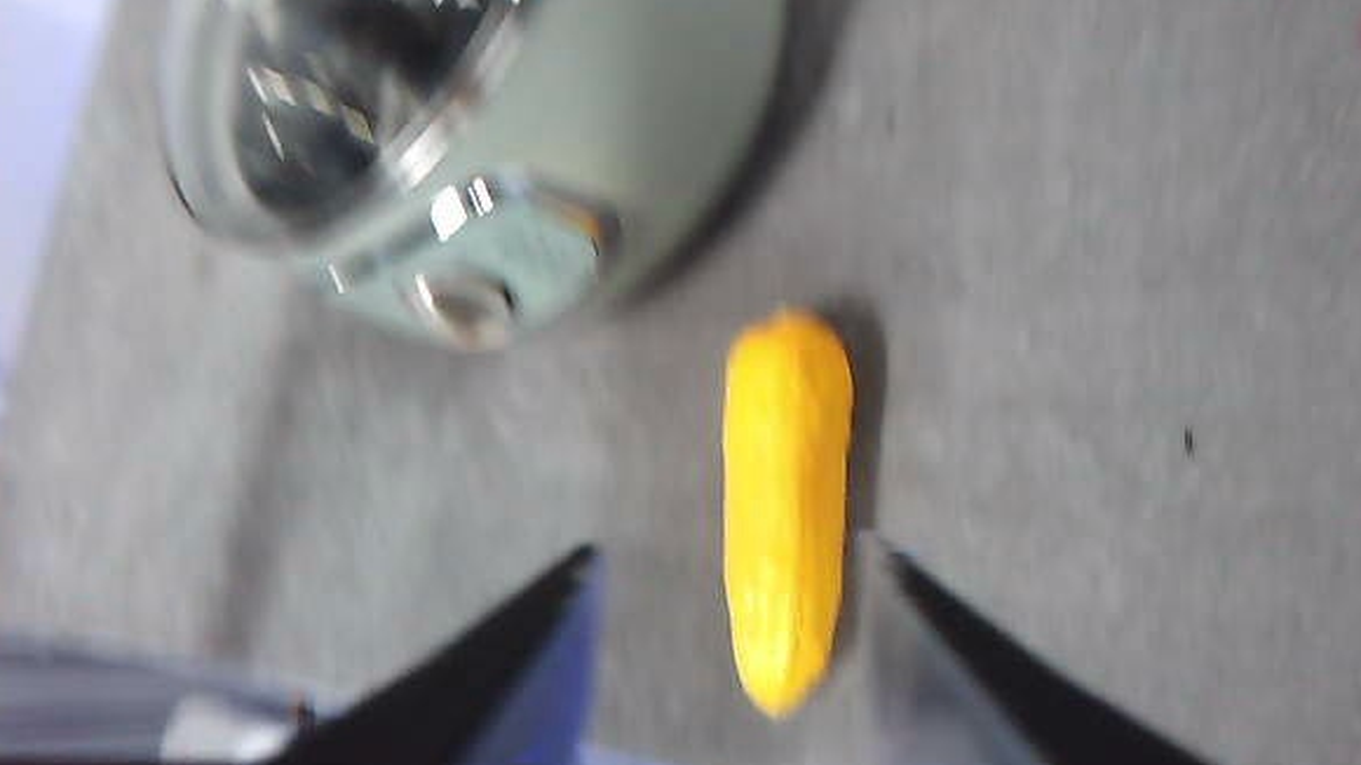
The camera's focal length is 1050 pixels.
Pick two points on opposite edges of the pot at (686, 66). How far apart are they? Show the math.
Actual size ≈ 25.2 cm
Edges: (158, 77), (775, 77)
Apparent size = 775 − 158 = 617 px
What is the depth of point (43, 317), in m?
0.84
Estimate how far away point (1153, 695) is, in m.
0.30
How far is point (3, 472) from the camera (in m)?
0.82
